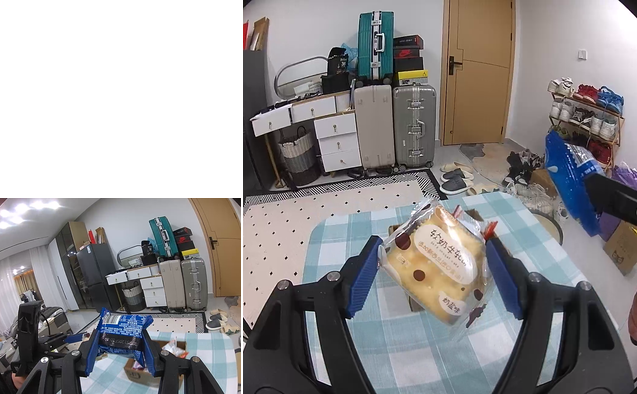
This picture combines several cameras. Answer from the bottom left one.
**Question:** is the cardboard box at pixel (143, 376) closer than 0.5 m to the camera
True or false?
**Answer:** True.

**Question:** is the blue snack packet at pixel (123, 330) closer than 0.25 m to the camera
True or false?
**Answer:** True.

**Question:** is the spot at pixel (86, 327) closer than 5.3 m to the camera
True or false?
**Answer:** True.

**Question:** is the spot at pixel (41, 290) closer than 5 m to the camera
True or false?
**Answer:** True.

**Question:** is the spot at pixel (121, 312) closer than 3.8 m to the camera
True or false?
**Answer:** True.

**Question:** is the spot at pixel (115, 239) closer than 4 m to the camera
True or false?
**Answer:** True.

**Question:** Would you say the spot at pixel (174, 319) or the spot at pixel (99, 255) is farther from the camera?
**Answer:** The spot at pixel (99, 255).

